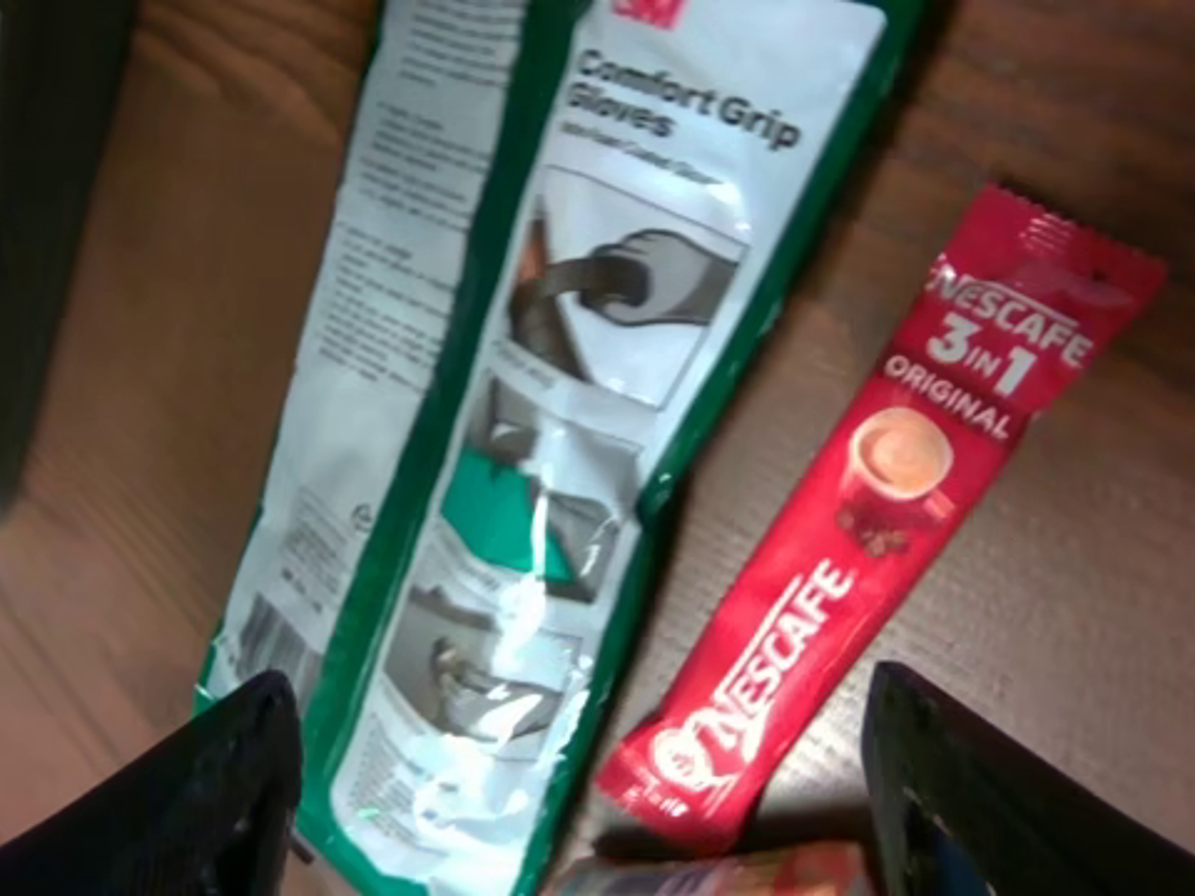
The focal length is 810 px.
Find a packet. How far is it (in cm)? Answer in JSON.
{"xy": [1036, 289], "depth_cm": 14.4}
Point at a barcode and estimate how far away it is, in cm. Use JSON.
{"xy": [272, 648], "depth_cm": 24.5}
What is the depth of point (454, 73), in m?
0.197
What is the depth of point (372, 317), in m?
0.217
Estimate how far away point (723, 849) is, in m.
0.178
